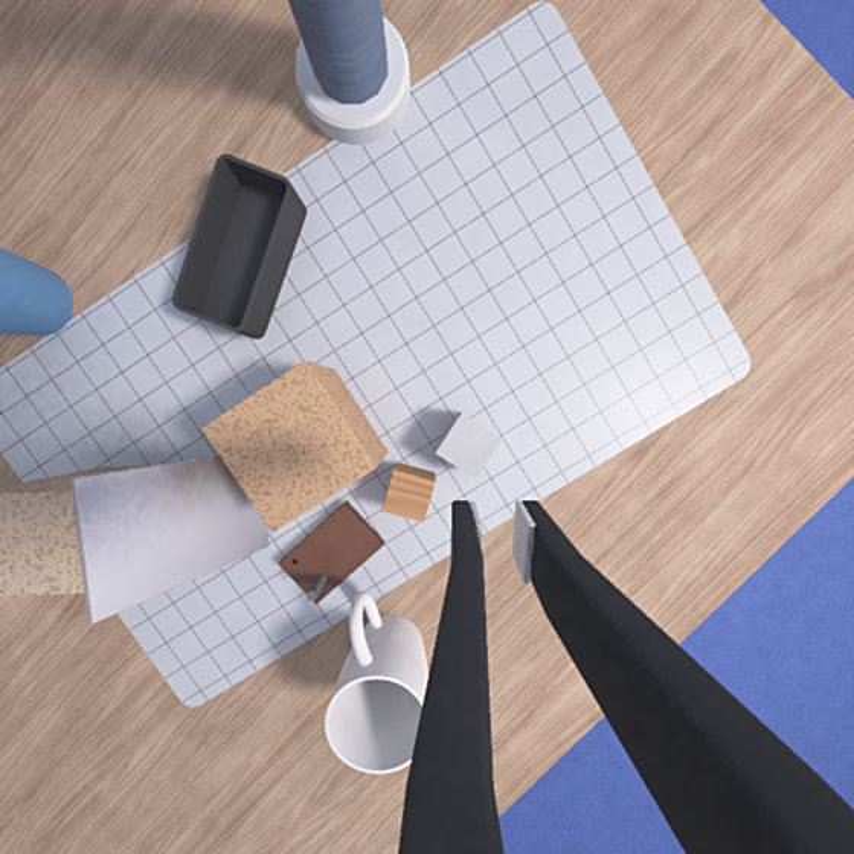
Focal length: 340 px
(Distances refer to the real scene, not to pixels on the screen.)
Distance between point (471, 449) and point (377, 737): 24.0 centimetres
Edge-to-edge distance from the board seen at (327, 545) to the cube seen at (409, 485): 2.8 centimetres
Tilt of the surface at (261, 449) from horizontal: 0°
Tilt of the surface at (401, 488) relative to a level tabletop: 0°
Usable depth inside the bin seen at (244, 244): 3.0 centimetres
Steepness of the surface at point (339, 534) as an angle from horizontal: 0°
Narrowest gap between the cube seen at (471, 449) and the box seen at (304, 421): 4.2 centimetres
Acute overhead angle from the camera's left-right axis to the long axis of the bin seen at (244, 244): 69°
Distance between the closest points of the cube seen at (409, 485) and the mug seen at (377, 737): 7.0 centimetres
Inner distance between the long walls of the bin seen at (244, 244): 5.4 centimetres
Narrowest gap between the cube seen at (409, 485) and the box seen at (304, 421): 1.2 centimetres
